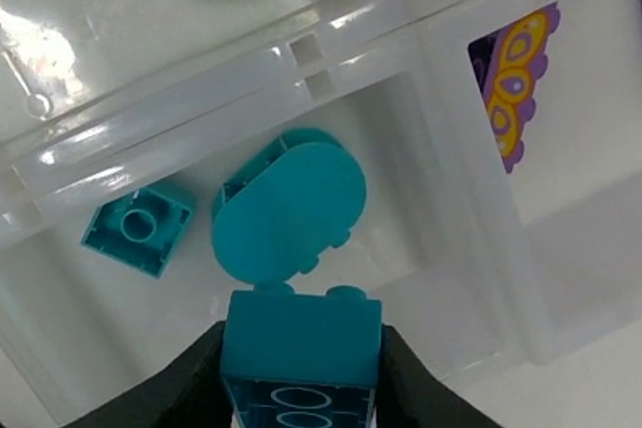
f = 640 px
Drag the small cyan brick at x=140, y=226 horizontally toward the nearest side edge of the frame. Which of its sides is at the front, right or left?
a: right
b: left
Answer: b
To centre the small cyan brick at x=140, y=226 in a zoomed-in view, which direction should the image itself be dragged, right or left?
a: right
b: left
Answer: a
